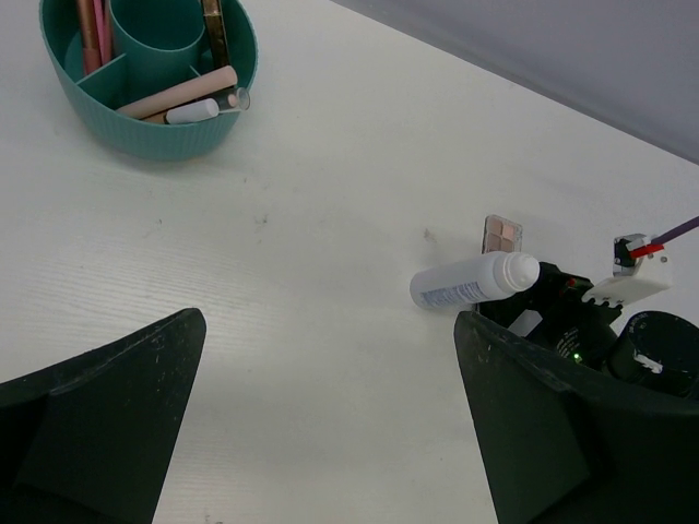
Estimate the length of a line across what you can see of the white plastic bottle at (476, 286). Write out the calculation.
Physical size ≈ 3.9 cm
Edges: (470, 260), (480, 301)
Size in the image = √((480 − 470)² + (301 − 260)²) = 42 px
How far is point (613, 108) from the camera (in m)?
0.68
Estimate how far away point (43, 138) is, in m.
0.36
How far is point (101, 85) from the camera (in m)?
0.31
